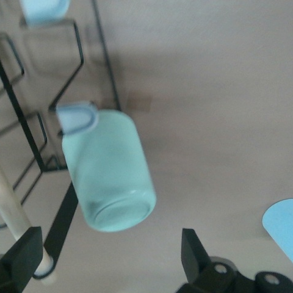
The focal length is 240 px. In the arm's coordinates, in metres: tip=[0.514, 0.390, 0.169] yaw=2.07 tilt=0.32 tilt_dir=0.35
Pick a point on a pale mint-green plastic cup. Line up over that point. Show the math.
Pale mint-green plastic cup: at (110, 170)
Going straight down, the gripper lands at: (118, 203)
Gap right in the picture ≈ -0.008 m
Gap up in the picture ≈ 0.019 m
Picture right, in the arm's axes = (cos(yaw), sin(yaw)) = (cos(2.07), sin(2.07)) = (-0.479, 0.878)
Picture up, in the arm's axes = (-sin(yaw), cos(yaw)) = (-0.878, -0.479)
Move = gap right * picture right + gap up * picture up = -0.008 * (-0.479, 0.878) + 0.019 * (-0.878, -0.479) = (-0.013, -0.016) m
New position = tip + move = (0.514, 0.390) + (-0.013, -0.016) = (0.501, 0.374) m
Distance to move = sqrt((-0.013)^2 + (-0.016)^2) = 0.021 m
Lined up to begin with (within 0.02 m)? 0.021 >= 0.02, so no
